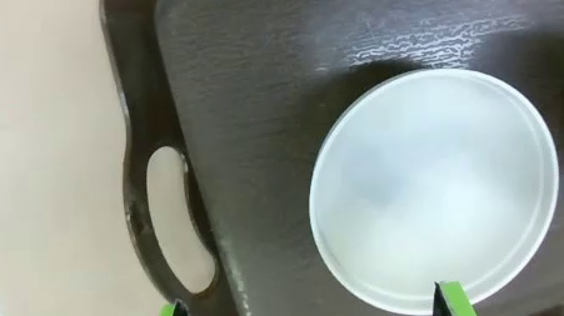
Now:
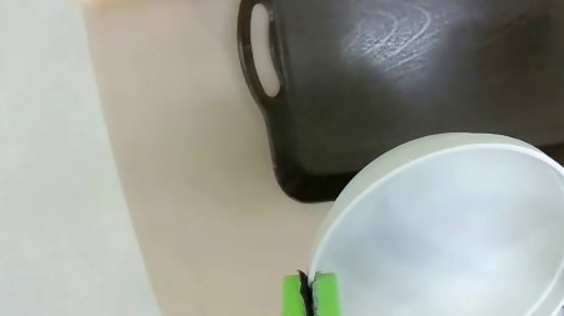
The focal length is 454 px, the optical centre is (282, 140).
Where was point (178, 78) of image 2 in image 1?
[85, 266]
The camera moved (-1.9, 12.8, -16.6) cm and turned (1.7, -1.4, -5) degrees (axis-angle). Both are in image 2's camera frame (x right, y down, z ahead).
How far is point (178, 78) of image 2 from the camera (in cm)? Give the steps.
Match in image 1: (85, 266)
Lens distortion: too large to triangulate
Depth: about 40.6 cm
